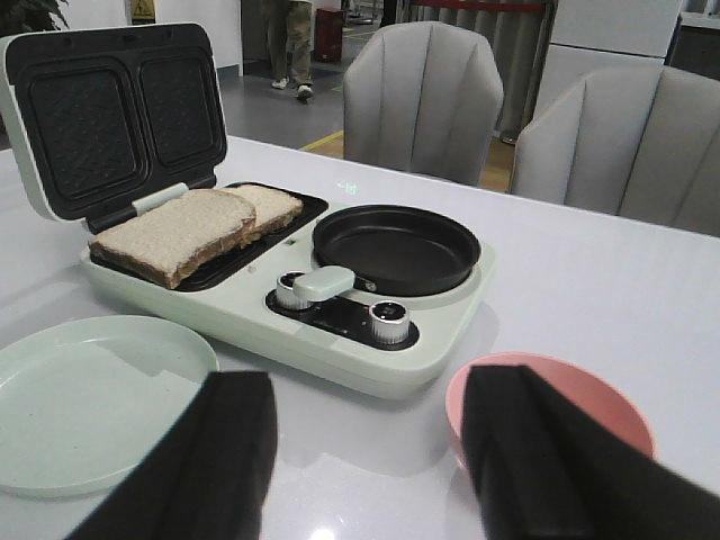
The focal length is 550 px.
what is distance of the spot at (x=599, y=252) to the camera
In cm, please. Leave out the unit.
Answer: 72.7
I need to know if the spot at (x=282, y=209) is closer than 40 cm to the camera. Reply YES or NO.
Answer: NO.
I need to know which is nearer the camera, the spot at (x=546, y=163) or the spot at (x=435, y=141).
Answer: spot at (x=546, y=163)
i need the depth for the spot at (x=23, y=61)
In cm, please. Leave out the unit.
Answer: 45.8
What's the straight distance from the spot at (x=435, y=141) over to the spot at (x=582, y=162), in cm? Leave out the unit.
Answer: 62.1
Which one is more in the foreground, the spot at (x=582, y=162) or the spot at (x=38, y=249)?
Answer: spot at (x=38, y=249)
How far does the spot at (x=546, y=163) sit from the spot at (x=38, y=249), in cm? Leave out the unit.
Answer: 100.2
